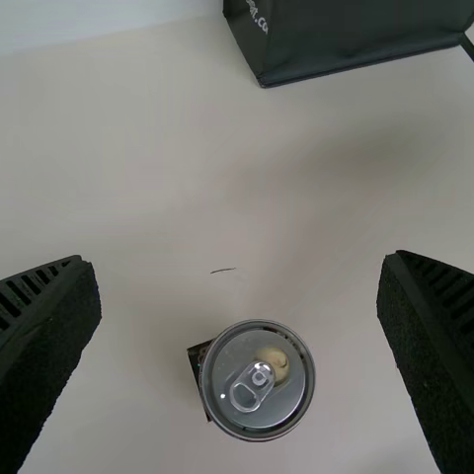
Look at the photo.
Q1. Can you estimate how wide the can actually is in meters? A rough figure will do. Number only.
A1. 0.05

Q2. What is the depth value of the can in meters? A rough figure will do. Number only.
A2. 0.19

